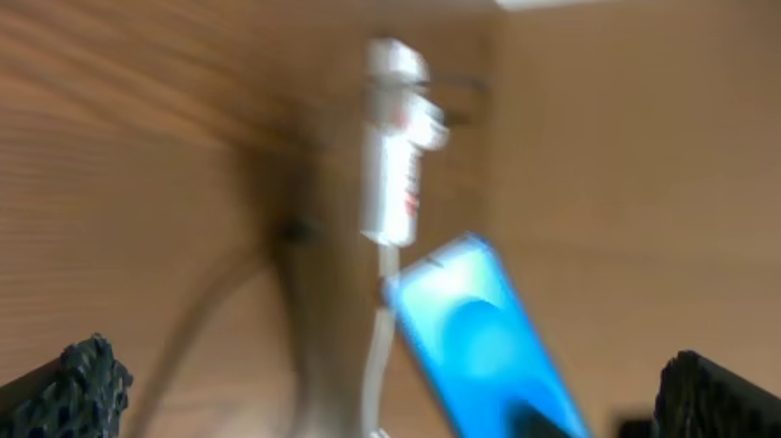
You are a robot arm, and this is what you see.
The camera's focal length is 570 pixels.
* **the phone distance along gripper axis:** 16.9cm
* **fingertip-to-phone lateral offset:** right: 4.1cm
